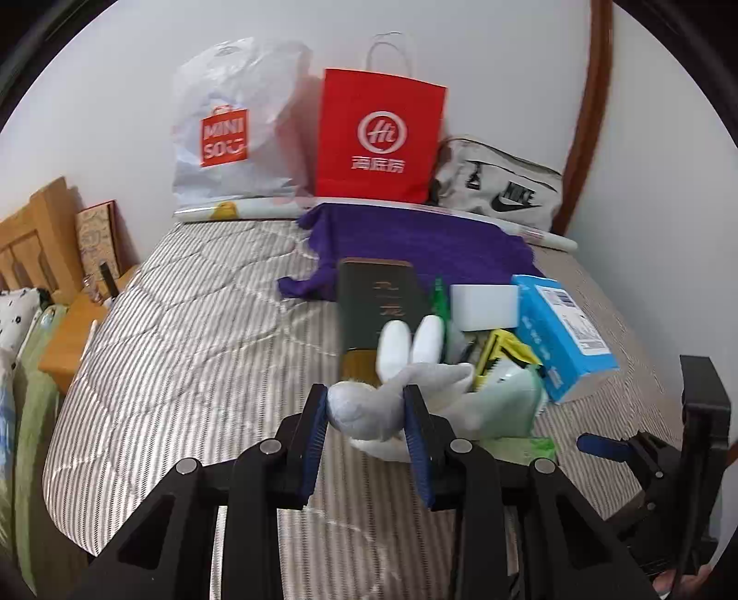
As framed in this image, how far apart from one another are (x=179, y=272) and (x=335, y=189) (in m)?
0.325

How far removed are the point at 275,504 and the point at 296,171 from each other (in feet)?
1.679

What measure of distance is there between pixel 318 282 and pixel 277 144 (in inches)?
10.91

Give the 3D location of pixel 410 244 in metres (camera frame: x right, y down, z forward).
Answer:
(0.072, -0.119, 0.430)

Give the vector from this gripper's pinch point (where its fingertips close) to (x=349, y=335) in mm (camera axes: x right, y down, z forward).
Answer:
(-10, -24, 71)

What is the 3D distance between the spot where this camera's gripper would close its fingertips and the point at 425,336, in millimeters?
74

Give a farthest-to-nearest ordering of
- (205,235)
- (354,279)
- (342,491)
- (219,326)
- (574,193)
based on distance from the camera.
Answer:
1. (574,193)
2. (205,235)
3. (219,326)
4. (354,279)
5. (342,491)

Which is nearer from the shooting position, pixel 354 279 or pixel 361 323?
pixel 361 323

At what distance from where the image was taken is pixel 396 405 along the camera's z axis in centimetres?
11.2

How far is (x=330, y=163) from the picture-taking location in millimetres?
467

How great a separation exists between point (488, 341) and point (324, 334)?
0.171 m

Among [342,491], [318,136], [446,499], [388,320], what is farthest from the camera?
[318,136]

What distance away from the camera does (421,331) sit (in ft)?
0.626

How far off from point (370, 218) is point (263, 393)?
331 mm

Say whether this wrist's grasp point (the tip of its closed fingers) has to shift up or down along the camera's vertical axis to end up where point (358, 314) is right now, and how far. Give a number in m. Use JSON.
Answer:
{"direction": "up", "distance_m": 0.040}

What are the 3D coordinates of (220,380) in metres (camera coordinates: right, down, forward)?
(-0.128, 0.053, 0.225)

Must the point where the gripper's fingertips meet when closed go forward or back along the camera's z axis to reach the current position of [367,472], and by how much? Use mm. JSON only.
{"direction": "forward", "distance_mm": 57}

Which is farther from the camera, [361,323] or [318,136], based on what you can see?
[318,136]

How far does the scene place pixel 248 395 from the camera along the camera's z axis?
0.220 meters

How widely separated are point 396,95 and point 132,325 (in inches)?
21.10

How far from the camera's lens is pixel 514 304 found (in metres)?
0.298

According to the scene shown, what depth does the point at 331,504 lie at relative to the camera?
6.58 inches

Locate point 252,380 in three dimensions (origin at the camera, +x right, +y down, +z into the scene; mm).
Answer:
(-97, 52, 231)

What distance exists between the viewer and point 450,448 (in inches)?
2.92

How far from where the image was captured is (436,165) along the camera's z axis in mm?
538

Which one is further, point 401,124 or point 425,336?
point 401,124

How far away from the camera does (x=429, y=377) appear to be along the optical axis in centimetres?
14.1
